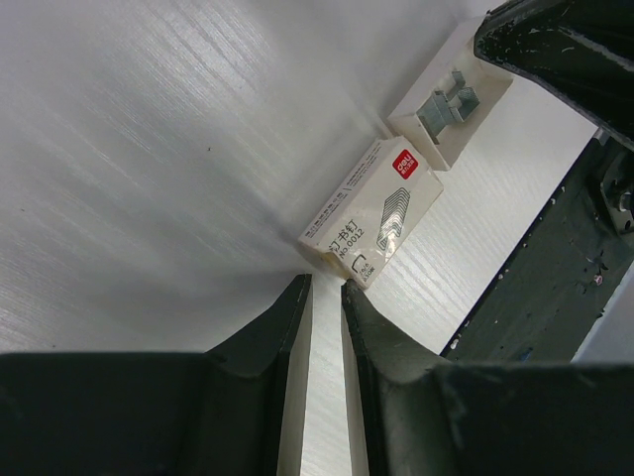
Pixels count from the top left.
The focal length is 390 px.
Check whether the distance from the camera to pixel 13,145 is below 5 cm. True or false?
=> False
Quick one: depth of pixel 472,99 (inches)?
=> 6.2 in
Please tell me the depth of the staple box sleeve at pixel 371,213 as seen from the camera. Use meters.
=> 0.139 m
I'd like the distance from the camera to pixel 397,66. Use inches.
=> 5.9 in
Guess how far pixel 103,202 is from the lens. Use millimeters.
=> 112 mm
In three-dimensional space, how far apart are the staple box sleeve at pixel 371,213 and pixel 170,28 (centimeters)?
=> 8.5 cm
